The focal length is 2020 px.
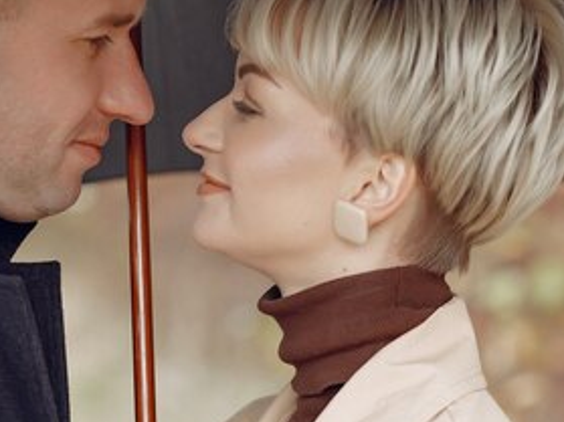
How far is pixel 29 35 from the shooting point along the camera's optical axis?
2736mm

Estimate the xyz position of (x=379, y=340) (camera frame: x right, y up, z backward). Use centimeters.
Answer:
(13, -18, -283)

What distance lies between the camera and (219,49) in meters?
3.68

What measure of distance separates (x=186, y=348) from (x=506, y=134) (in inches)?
233

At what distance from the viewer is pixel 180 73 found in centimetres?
367

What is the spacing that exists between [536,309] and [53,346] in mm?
3975

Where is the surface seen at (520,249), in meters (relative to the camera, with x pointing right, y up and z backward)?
(0.80, -0.13, -6.83)

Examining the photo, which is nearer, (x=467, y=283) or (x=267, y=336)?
(x=467, y=283)

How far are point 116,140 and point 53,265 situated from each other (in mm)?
762

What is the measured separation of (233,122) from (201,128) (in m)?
0.05

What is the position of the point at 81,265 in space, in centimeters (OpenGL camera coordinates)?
(-90, -25, -906)

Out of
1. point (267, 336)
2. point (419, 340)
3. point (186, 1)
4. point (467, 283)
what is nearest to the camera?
point (419, 340)

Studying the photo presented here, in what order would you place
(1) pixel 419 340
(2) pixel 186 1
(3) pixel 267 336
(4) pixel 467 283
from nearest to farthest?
(1) pixel 419 340 → (2) pixel 186 1 → (4) pixel 467 283 → (3) pixel 267 336

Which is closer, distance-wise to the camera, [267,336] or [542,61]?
[542,61]

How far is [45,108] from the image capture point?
279cm

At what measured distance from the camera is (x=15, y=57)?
274 cm

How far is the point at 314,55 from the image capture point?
9.42 feet

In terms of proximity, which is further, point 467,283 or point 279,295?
point 467,283

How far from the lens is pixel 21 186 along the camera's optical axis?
111 inches

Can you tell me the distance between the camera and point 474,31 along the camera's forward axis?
9.37 feet

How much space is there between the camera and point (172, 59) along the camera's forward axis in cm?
367

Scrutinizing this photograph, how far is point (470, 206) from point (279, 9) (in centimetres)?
40

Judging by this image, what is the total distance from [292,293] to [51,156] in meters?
0.41
